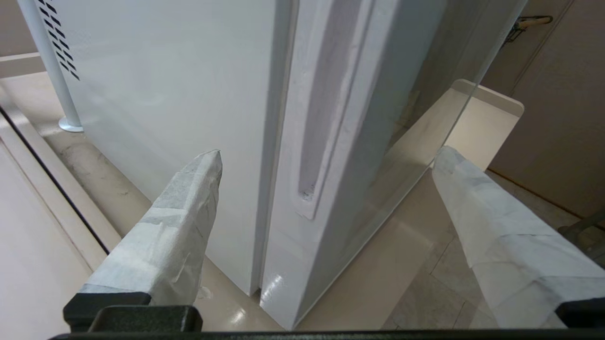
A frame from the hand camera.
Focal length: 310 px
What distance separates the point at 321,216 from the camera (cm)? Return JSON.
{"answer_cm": 18.4}

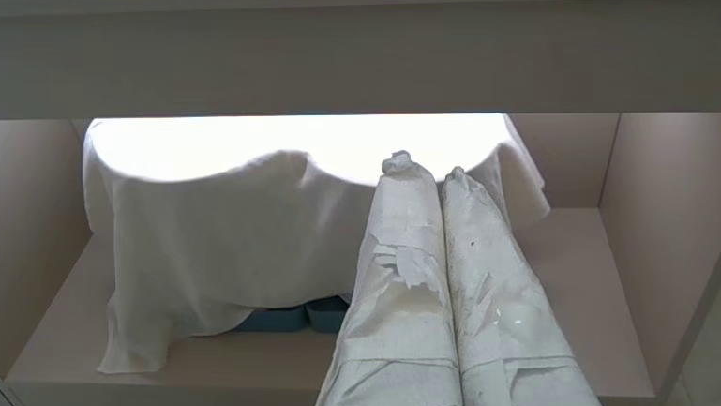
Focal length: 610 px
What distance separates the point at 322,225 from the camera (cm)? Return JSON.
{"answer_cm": 68.3}

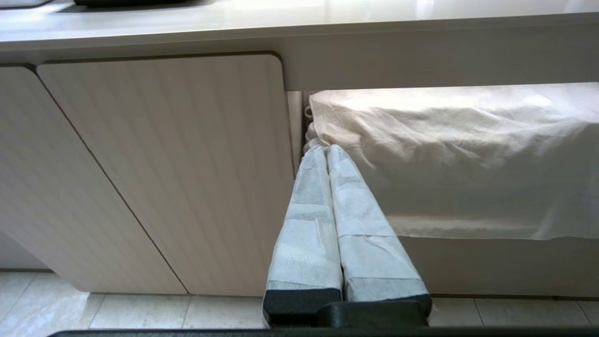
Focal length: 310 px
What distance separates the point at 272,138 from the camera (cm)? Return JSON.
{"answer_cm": 56.9}

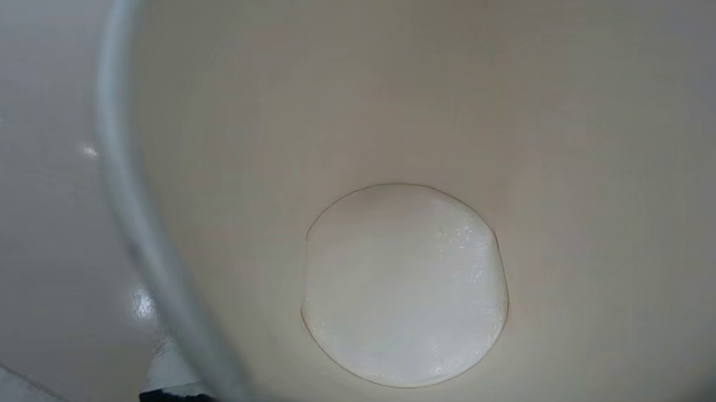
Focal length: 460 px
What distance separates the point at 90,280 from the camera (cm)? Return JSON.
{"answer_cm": 17.4}

